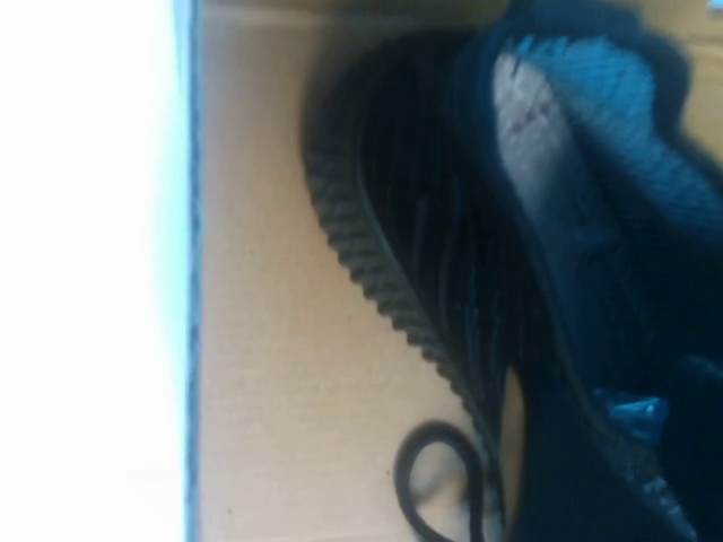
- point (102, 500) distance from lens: 8 in.
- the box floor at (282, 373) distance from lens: 8 in.
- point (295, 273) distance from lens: 8 in.
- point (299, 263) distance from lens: 8 in.
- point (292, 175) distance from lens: 8 in.
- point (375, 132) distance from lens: 8 in.
